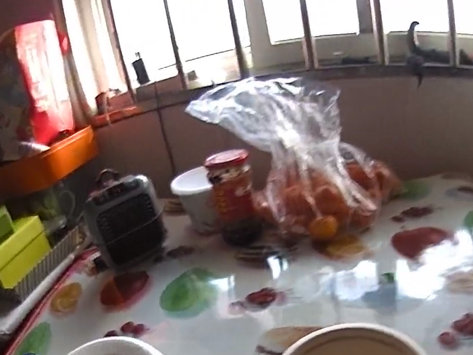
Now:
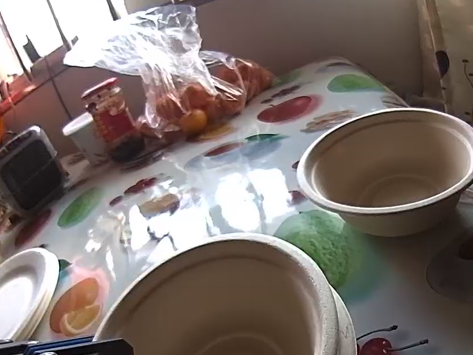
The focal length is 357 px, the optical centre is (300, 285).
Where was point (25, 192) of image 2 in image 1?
[120, 246]
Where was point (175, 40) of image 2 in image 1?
[313, 122]
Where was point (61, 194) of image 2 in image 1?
[159, 256]
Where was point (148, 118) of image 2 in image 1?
[270, 203]
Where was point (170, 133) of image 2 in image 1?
[296, 234]
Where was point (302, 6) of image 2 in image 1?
[440, 110]
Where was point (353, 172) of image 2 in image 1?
out of view
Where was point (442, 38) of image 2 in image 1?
out of view
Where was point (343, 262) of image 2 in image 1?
out of view
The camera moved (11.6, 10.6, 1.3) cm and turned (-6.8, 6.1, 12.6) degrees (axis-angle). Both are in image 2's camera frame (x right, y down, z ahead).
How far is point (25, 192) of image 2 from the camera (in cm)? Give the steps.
Match in image 1: (120, 246)
Lens distortion: too large to triangulate
Depth ≈ 45.5 cm
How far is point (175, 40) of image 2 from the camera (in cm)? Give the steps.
Match in image 1: (313, 122)
Lens distortion: too large to triangulate
Depth ≈ 47.7 cm
